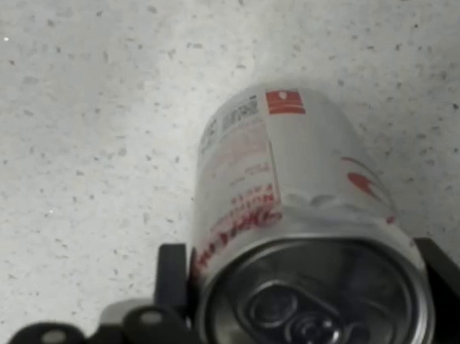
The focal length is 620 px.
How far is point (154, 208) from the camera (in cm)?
25.4
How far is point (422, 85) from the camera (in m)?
0.22
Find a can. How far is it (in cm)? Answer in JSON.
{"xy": [310, 282], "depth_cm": 14.4}
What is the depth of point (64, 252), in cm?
26.8
